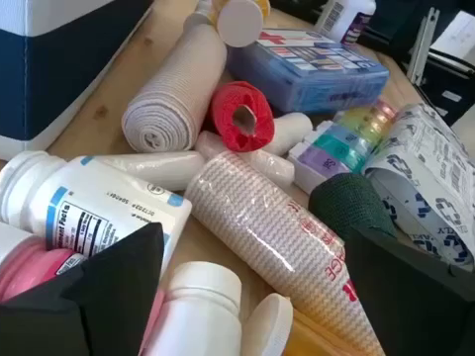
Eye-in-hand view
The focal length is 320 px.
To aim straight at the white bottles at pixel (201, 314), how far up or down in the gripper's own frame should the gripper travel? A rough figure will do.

4 cm down

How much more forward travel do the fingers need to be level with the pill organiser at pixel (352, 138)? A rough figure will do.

~21 cm

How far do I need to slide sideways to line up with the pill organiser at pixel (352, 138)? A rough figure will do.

11 cm to the right

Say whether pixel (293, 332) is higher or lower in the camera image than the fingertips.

lower

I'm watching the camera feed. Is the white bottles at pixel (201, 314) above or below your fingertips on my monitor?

below

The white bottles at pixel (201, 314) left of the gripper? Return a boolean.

true

